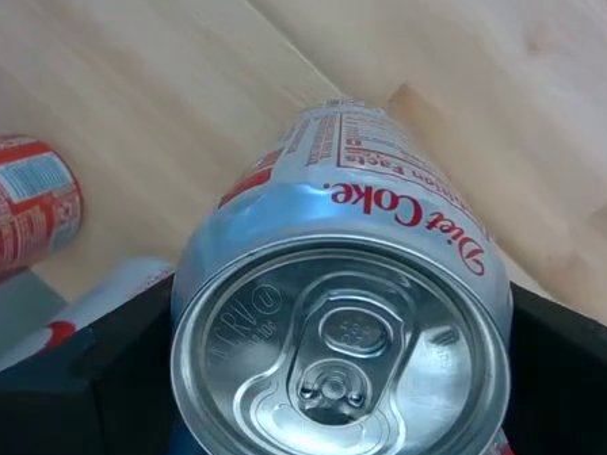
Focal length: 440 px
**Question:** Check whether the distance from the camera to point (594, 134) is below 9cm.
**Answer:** no

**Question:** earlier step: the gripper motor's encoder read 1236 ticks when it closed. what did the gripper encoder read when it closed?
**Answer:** it read 1236 ticks.

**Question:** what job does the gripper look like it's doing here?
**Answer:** picking up soda cans

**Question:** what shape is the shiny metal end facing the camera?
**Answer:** it's round, like a circle.

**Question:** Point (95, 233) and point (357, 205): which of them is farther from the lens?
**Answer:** point (95, 233)

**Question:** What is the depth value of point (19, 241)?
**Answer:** approx. 18.8cm

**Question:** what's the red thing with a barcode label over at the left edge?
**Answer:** it looks like a red drink can.

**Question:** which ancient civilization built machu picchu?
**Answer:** the inca built machu picchu.

